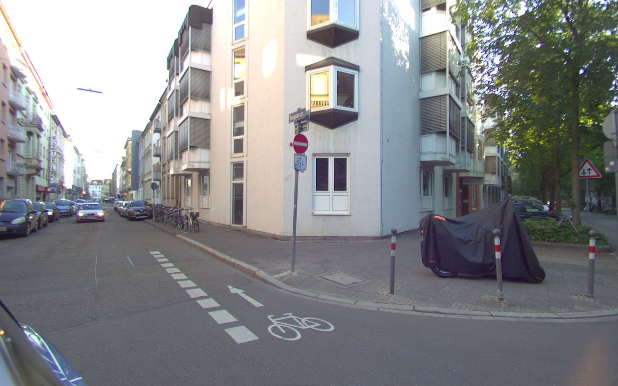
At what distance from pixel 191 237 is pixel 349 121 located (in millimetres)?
7769

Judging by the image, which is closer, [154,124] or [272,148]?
[272,148]

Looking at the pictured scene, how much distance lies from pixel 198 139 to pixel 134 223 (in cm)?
994

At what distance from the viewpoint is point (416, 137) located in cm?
1481

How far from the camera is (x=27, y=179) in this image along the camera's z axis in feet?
106

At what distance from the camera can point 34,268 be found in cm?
712

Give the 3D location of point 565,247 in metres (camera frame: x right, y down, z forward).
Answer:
(8.86, 1.84, 10.90)

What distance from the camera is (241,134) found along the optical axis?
1764cm

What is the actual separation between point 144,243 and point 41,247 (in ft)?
10.3

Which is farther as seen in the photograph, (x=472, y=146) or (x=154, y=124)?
(x=154, y=124)

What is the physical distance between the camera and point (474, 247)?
603 centimetres

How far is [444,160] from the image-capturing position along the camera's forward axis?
595 inches

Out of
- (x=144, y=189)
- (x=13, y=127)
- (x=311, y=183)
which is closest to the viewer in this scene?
(x=311, y=183)

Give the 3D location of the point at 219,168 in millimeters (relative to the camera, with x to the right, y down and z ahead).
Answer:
(-4620, -1256, 17563)

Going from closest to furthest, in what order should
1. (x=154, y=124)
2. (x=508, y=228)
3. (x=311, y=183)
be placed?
(x=508, y=228), (x=311, y=183), (x=154, y=124)

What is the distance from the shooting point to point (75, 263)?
25.8 ft

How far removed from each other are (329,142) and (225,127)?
764 centimetres

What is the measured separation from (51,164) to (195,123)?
38.7 meters

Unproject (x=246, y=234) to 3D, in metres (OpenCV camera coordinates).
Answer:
(-2.52, 1.80, 14.00)

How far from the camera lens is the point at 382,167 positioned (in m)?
11.4

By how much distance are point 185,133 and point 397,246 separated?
14.6 m

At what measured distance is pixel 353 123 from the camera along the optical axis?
37.2 ft
